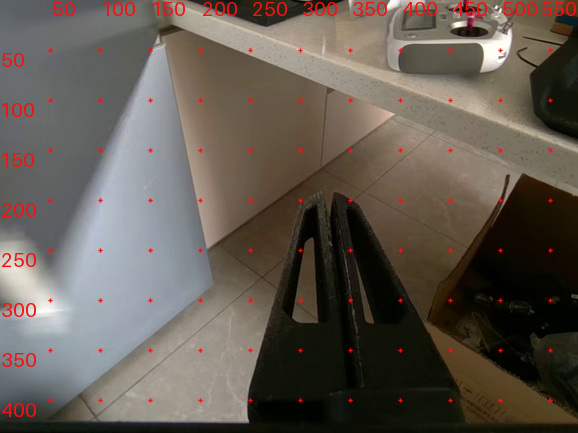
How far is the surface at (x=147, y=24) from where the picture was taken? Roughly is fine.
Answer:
686 mm
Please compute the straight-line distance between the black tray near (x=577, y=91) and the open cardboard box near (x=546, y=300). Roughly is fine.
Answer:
805 mm
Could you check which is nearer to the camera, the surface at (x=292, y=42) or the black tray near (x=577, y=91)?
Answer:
the black tray near (x=577, y=91)
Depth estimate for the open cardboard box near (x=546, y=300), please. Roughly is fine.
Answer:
1087 mm
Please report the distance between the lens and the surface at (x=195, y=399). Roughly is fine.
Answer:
1011 mm
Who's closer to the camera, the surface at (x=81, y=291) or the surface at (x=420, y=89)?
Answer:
the surface at (x=420, y=89)
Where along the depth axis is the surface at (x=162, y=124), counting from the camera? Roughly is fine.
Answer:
802 mm
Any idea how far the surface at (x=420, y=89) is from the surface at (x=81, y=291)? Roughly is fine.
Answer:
780 mm
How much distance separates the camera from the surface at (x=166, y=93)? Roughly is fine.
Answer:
778 mm
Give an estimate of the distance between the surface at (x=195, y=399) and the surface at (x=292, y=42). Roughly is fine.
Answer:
884 mm
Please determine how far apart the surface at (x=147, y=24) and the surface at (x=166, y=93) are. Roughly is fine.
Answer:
131 mm
